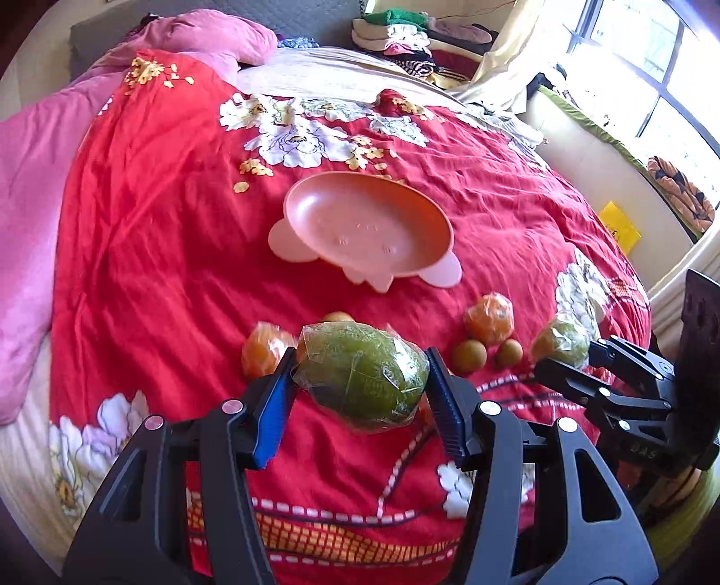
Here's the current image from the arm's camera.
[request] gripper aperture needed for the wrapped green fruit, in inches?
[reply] about 1.9 inches
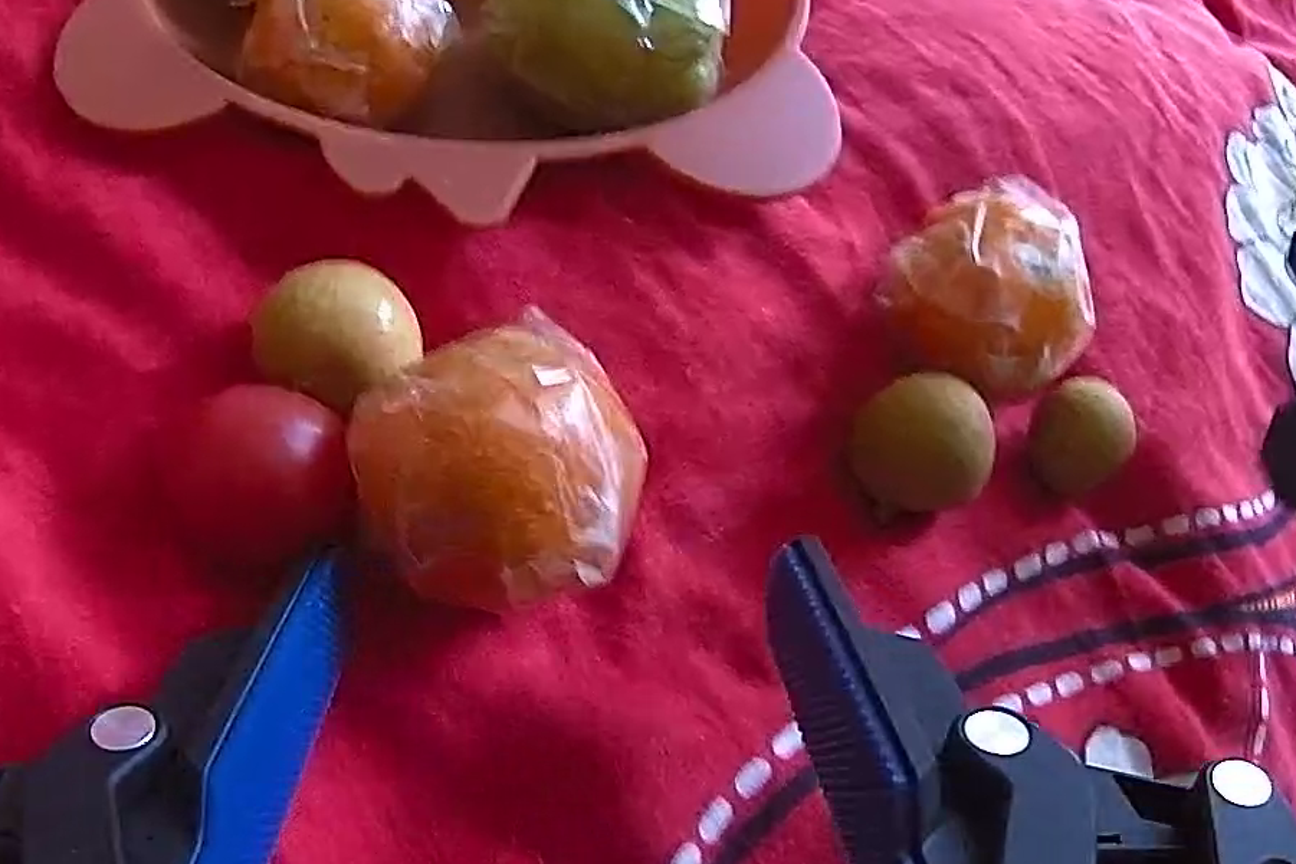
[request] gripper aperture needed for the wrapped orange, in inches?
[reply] about 1.6 inches
